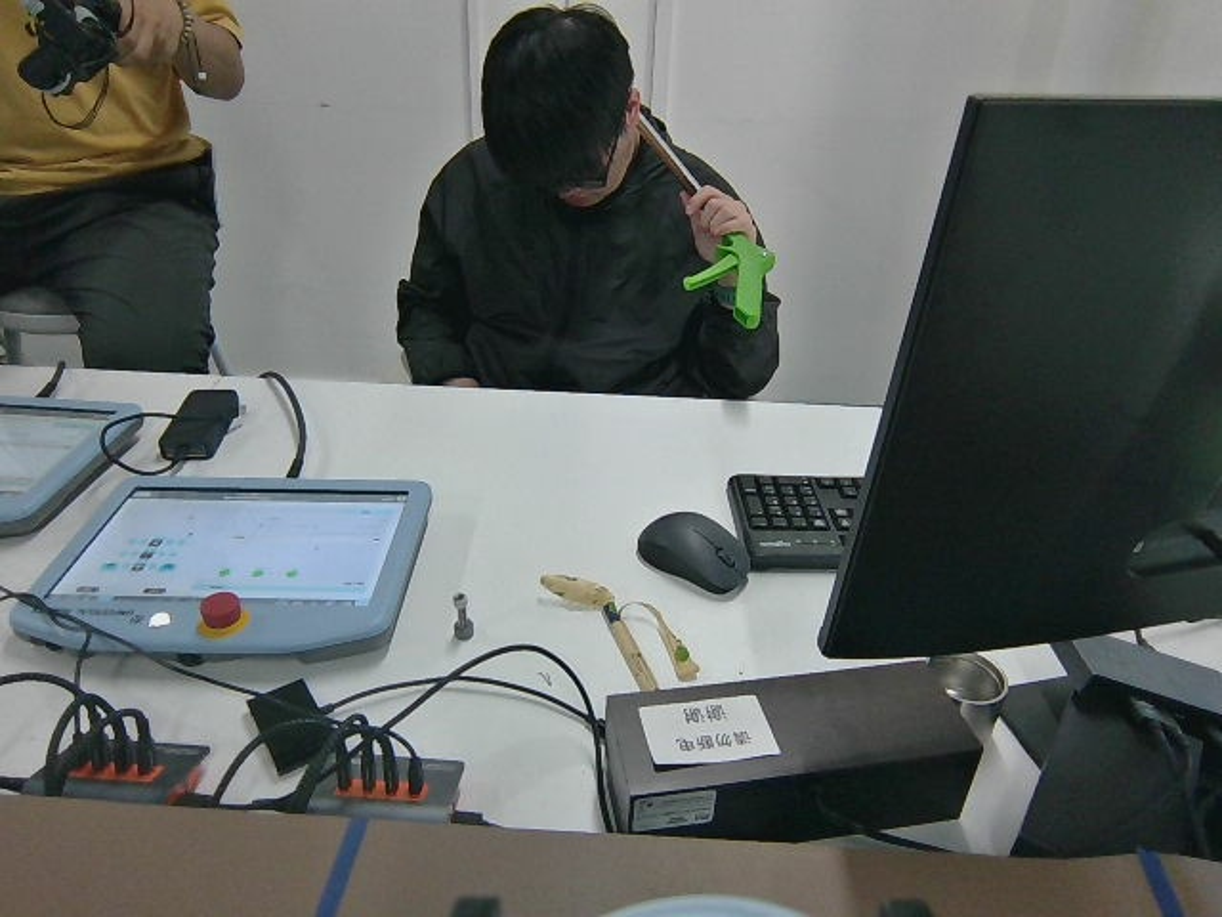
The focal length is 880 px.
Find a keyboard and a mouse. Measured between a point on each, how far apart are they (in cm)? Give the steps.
Keyboard: at (791, 520), depth ~ 84.1 cm
Mouse: at (684, 545), depth ~ 78.6 cm
Gap in the image plane ~ 10.8 cm
Depth gap = 84.1 - 78.6 = 5.5 cm
Total distance = sqrt(gap in the image plane**2 + depth gap**2) = sqrt(10.8**2 + 5.5**2) = 12.1 cm
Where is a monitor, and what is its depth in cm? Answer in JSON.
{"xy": [1045, 467], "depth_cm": 45.1}
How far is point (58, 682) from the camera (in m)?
0.552
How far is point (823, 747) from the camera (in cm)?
54.7
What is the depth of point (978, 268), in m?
0.378
